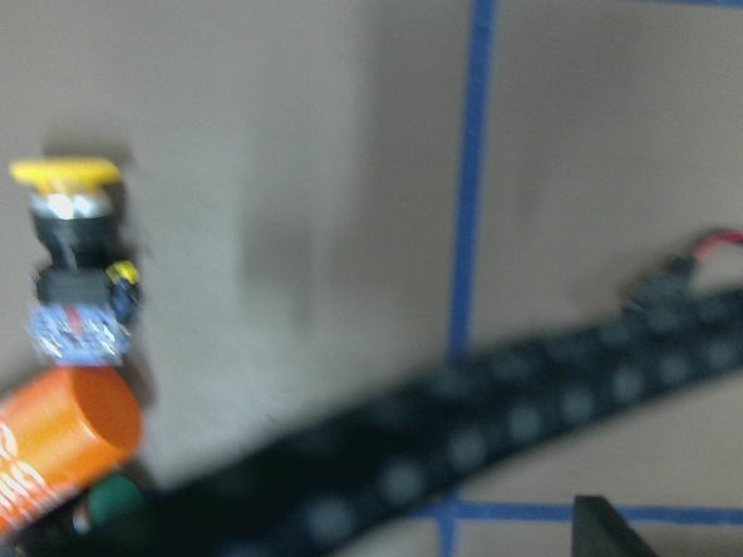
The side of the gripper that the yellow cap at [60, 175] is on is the left.
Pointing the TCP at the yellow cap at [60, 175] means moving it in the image up.
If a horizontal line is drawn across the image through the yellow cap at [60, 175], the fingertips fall below it.
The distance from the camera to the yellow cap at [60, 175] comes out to 217 mm.
